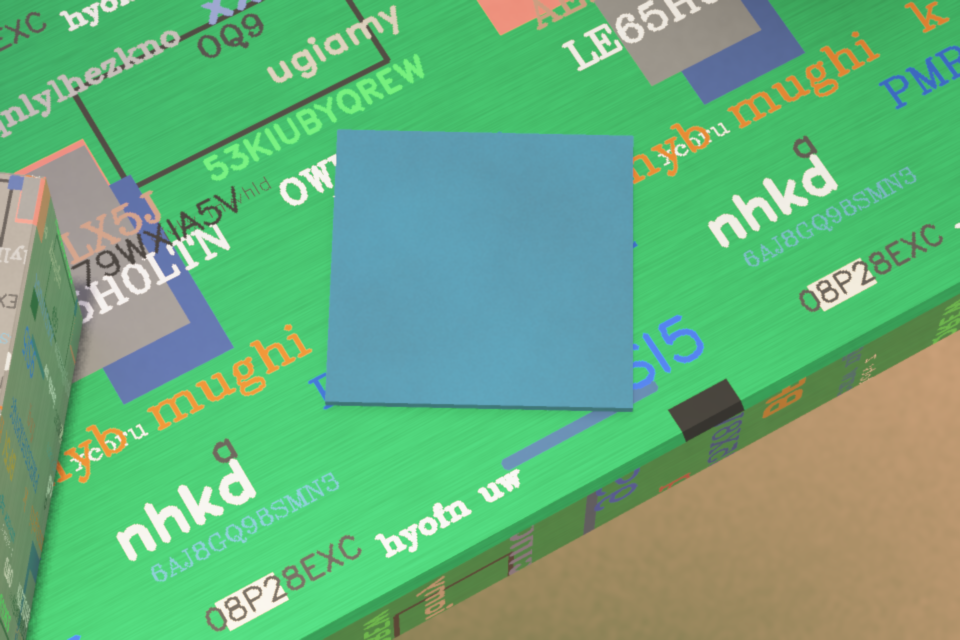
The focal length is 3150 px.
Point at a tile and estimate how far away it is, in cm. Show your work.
Pixel: (482, 271)
Endpoints: (331, 267), (632, 273)
Apparent span = sqrt((632 - 331)**2 + (273 - 267)**2) = 301 px
Actual span ~ 7.2 cm
Distance from the camera = focal length * actual span / apparent span = 3150 * 7.2 / 301 = 75.3 cm
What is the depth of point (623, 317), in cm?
75.2
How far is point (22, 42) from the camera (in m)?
0.785
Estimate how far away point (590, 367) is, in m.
0.746
